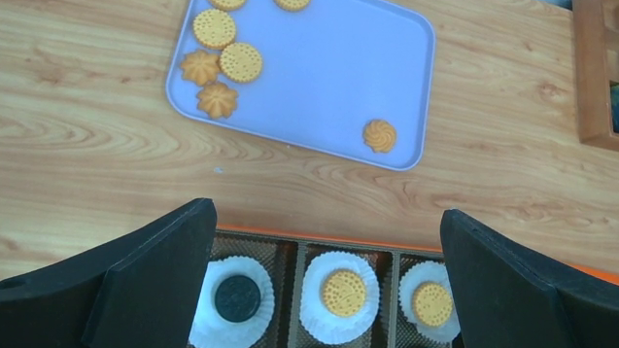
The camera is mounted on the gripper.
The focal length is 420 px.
Question: Would you say the lilac tray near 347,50 is left or right of the gripper?
Answer: right

Question: How far am I from the swirl cookie near 379,131, measured at the fingertips? Report lengths in m. Digits only.
Answer: 0.369

Question: How far does the hand need to go straight ahead to be even with the golden cookie near 213,24? Report lengths in m. Digits only.
Answer: 0.336

Question: lateral offset of the golden cookie near 213,24 from the end effector's fingertips. Report lengths in m.
Answer: left by 0.135

Question: Question for the scene: gripper goes 0.2 meters ahead in its facing direction — is the lilac tray still beyond it? Reply YES or NO.
Answer: YES.

